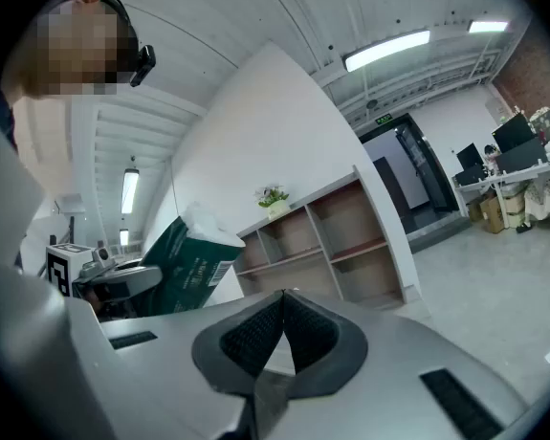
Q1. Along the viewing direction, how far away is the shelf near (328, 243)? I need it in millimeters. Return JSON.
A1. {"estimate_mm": 647}

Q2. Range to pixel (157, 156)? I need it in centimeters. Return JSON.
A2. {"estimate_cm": 177.9}

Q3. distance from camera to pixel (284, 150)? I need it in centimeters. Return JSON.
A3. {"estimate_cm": 81.9}

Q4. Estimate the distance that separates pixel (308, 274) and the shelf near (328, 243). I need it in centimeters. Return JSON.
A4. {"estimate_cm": 23.3}

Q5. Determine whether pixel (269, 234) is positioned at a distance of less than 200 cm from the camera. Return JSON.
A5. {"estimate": true}

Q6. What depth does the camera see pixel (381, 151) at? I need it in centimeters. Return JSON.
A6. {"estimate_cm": 266.7}

